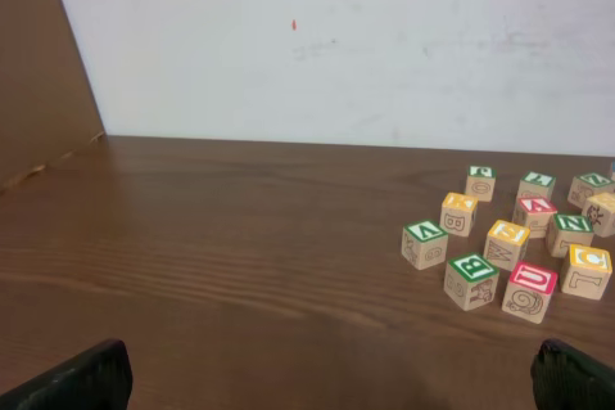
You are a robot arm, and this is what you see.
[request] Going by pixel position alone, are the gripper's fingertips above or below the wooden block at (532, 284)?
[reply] In the photo, the gripper's fingertips are below the wooden block at (532, 284).
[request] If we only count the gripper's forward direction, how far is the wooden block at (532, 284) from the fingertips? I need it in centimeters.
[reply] The along-axis distance from the fingertips to the wooden block at (532, 284) works out to 18.7 centimeters.
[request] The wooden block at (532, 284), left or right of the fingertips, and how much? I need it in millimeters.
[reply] The lateral move that lines the hand up with the wooden block at (532, 284) is 153 millimeters right.
